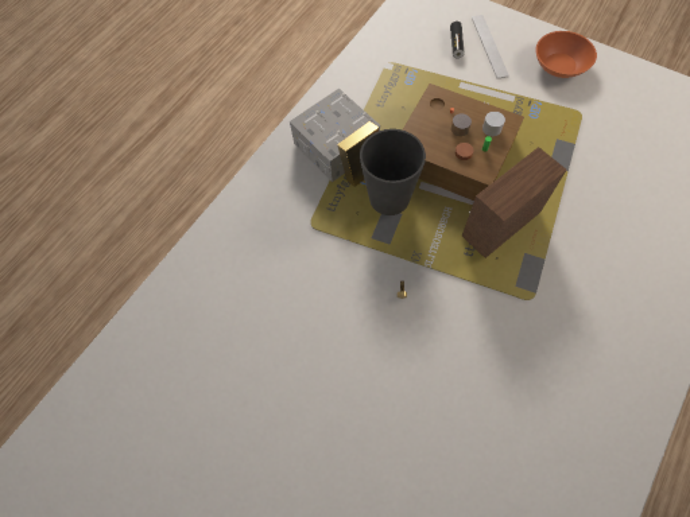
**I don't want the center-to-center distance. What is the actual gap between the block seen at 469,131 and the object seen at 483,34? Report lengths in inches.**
4 in.

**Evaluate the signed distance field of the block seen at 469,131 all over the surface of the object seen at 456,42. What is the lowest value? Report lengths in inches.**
5 in.

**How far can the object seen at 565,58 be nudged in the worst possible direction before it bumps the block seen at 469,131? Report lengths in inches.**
5 in.

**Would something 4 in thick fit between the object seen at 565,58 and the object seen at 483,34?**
No.

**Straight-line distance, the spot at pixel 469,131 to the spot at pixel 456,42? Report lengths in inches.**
9 in.

